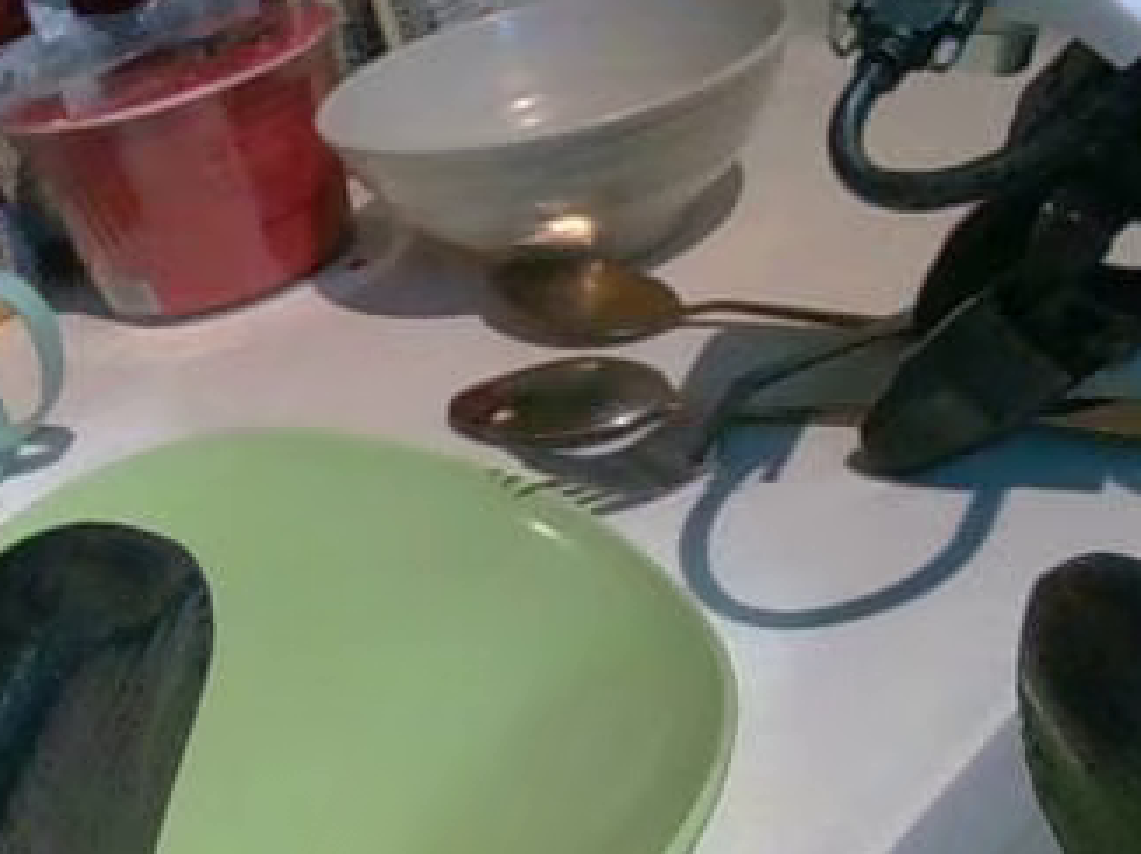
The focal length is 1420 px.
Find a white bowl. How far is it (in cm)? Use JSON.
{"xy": [600, 131], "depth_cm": 40.2}
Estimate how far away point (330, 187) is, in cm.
51.7
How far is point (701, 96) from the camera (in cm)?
41.0
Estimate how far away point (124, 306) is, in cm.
52.1
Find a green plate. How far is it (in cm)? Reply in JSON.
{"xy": [453, 778], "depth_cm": 28.1}
